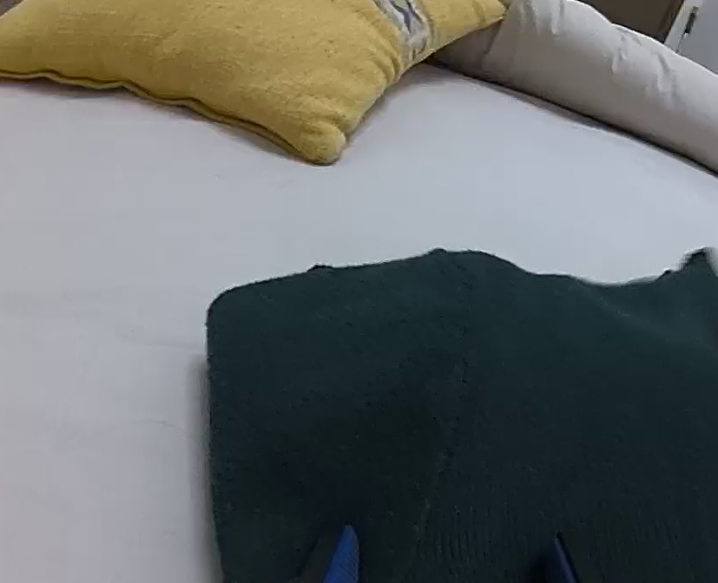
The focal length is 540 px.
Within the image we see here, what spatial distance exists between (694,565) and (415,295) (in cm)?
11.3

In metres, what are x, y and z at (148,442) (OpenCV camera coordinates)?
(-0.060, 0.039, 0.136)

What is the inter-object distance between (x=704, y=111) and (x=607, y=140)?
0.16 metres

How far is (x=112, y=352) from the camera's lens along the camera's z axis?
16.0cm

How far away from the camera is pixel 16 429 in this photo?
129 mm

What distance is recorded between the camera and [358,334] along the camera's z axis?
0.493ft

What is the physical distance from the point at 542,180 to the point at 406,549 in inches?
12.91

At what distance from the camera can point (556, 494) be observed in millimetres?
116

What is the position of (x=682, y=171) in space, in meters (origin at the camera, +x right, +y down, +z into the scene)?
(0.367, -0.160, 0.530)

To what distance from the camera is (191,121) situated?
0.33 meters

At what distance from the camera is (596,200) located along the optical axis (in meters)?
0.37

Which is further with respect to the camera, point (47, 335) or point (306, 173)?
point (306, 173)

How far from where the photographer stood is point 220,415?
0.14 meters

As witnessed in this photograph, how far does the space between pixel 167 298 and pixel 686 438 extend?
0.18 m

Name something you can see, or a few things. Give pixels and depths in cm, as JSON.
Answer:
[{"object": "rolled beige duvet", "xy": [623, 57], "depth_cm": 52.8}, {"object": "dark green knitted garment", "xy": [536, 430], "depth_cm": 12.8}, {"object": "yellow cushion", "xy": [241, 22], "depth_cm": 31.9}, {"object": "white bed sheet", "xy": [16, 370], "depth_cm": 14.6}]

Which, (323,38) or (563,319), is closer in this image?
(563,319)

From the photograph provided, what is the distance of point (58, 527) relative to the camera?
0.11 m

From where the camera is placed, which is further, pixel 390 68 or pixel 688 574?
pixel 390 68
